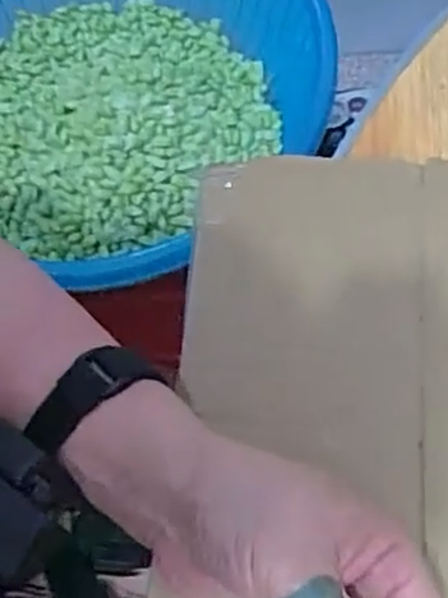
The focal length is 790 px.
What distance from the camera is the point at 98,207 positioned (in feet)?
2.083

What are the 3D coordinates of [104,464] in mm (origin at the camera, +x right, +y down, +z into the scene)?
(-49, 66, 325)

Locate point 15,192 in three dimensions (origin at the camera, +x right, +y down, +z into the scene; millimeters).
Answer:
(-180, -93, 675)

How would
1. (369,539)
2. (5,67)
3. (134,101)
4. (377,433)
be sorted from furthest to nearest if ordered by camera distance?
(5,67) → (134,101) → (377,433) → (369,539)

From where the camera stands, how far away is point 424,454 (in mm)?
365

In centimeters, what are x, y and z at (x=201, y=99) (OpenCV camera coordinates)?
(-2.1, -17.9, 69.3)

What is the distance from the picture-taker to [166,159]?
0.644 m

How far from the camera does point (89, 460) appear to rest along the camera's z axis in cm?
32.8

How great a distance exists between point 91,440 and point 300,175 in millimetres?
182

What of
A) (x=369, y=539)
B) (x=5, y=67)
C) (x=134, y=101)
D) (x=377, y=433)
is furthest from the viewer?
(x=5, y=67)

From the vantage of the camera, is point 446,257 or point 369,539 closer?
point 369,539

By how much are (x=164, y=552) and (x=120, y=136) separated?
15.77 inches

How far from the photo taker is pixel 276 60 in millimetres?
769

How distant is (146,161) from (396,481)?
370mm

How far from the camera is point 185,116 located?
66.7cm

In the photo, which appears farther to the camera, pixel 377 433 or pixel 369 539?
pixel 377 433

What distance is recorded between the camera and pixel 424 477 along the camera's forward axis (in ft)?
1.180

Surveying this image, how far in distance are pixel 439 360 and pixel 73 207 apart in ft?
1.190

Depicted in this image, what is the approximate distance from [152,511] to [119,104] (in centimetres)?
42.8

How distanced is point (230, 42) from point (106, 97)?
16.7 centimetres

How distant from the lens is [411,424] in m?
0.369

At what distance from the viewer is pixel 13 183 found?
678 millimetres

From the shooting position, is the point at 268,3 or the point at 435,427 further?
the point at 268,3
